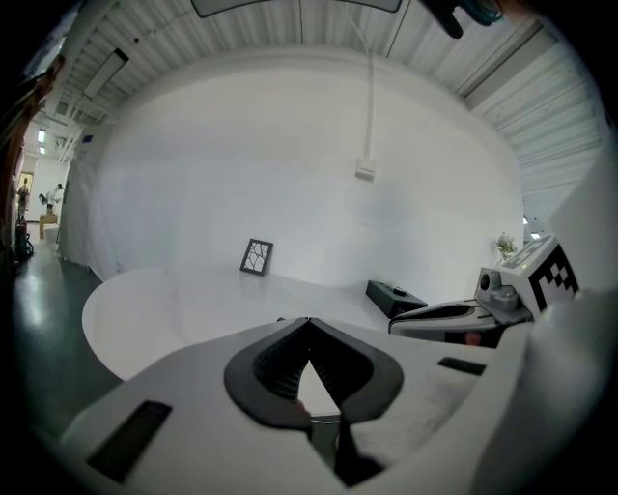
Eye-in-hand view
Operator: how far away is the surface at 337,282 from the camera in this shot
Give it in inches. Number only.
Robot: 26
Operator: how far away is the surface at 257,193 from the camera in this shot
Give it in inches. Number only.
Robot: 25
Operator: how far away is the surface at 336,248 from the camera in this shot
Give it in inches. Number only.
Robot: 26
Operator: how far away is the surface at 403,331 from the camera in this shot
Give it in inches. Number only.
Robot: 5
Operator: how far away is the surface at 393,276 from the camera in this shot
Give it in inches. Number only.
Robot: 26
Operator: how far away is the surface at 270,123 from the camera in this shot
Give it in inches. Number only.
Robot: 25
